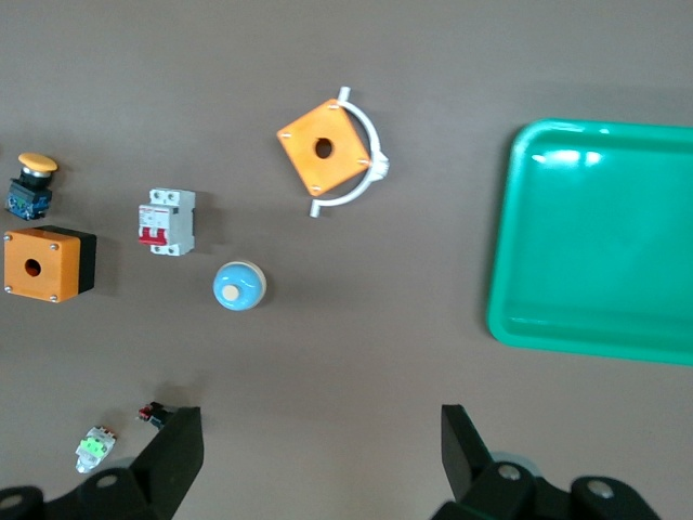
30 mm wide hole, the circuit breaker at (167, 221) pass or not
Nope

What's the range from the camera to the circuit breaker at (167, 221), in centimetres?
I'd say 47.5 cm.

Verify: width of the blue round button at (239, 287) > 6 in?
Nope

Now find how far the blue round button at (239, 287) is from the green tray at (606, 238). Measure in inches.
~17.3 in

